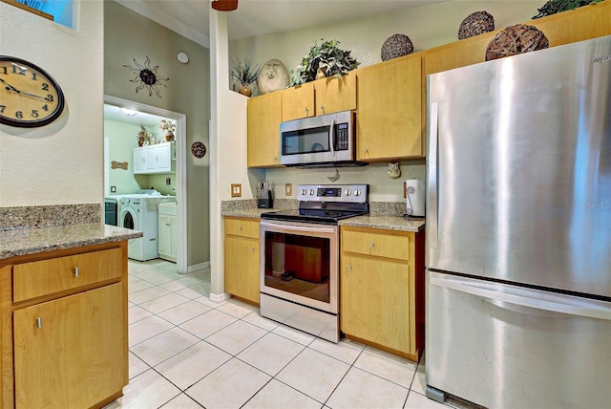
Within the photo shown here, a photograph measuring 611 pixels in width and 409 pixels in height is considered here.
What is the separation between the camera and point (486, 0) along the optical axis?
2.05 meters

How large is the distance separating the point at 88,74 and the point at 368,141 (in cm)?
193

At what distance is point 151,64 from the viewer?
3.07 meters

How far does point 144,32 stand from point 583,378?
14.2 feet

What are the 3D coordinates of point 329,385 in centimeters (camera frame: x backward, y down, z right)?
(-155, 102, 14)

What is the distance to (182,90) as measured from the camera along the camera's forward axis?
134 inches

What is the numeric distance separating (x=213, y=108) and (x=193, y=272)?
2.11 meters

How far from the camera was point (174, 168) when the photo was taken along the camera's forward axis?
461 centimetres

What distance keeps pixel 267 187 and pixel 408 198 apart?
1529mm

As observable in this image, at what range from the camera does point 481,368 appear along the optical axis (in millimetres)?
1314

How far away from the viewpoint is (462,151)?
52.0 inches

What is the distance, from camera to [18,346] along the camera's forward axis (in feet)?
3.51

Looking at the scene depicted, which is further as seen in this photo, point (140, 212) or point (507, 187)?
point (140, 212)

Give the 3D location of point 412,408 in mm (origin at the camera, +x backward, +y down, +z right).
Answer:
(-1389, 1033, 544)

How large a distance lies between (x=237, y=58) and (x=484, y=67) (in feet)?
9.52

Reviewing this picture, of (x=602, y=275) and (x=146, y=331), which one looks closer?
(x=602, y=275)

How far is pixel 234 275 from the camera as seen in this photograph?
2.63 metres

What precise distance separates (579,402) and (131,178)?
6.49m

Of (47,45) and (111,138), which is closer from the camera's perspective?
(47,45)

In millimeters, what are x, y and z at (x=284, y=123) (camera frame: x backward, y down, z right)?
(-2557, -752, -200)

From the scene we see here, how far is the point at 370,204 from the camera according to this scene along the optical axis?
242cm

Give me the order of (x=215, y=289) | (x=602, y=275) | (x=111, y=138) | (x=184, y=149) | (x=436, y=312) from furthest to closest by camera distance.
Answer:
(x=111, y=138) > (x=184, y=149) > (x=215, y=289) > (x=436, y=312) > (x=602, y=275)

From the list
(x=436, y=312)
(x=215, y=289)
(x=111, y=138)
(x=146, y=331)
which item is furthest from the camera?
(x=111, y=138)
